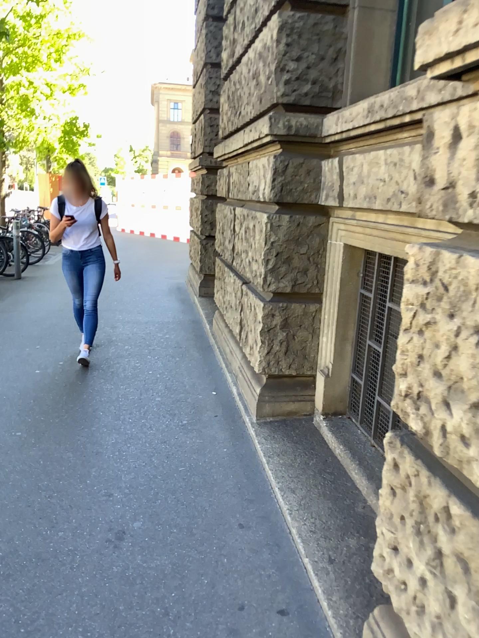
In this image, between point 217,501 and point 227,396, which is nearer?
point 217,501

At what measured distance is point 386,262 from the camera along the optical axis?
2.61m

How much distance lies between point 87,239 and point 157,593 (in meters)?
3.10

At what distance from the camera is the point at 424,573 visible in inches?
49.1

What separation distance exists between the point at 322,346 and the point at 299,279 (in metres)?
0.41

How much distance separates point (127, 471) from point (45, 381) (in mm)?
1571

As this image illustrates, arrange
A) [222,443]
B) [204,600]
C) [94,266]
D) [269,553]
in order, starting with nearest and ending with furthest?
1. [204,600]
2. [269,553]
3. [222,443]
4. [94,266]

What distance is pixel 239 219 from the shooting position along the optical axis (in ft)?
11.8

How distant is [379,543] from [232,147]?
114 inches

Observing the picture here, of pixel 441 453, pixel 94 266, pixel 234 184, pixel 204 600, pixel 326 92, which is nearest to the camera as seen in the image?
pixel 441 453

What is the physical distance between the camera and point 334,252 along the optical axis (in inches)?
115

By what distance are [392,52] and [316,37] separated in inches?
15.5

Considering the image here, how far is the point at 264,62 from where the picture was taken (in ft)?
10.1

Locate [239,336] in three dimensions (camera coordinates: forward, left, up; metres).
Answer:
(3.67, 0.01, -0.13)

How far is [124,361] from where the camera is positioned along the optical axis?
14.7 feet

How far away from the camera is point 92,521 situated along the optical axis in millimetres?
2307

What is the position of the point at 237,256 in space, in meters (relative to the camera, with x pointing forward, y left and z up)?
(3.67, 0.02, 0.42)

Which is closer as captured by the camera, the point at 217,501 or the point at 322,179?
the point at 217,501

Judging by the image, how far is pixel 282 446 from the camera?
2.92 meters

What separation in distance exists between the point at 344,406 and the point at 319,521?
94 cm

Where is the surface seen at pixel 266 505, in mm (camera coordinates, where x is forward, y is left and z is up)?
(2438, -121, -869)

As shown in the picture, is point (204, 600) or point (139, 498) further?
point (139, 498)

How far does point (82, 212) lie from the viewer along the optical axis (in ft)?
14.1
